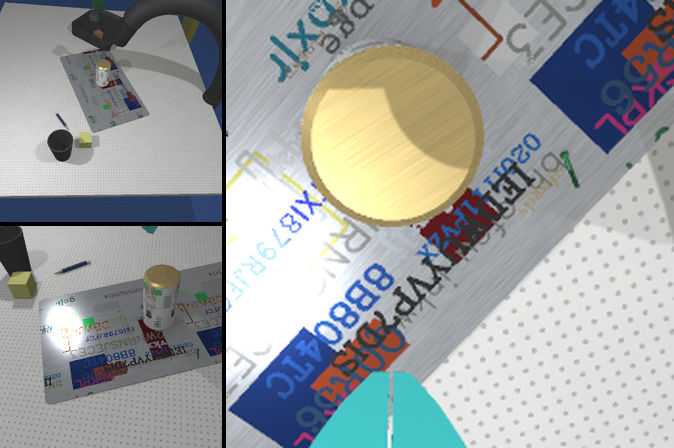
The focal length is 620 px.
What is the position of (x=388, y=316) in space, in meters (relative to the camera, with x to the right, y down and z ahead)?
(-0.037, 0.055, 0.371)

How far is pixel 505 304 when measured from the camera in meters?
0.382

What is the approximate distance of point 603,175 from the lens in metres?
0.363

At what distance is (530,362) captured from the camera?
0.397 m

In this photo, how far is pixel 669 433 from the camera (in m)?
0.429

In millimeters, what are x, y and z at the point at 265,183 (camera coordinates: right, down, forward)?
(-102, -22, 335)

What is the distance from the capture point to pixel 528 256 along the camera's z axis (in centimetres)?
37.2

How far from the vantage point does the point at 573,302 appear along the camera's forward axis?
15.28 inches

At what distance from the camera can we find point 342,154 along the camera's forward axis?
0.702ft

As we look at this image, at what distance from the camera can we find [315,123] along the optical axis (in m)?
0.209

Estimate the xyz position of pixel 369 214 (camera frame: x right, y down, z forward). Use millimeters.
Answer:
(-29, -4, 222)

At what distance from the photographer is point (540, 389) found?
40.4cm
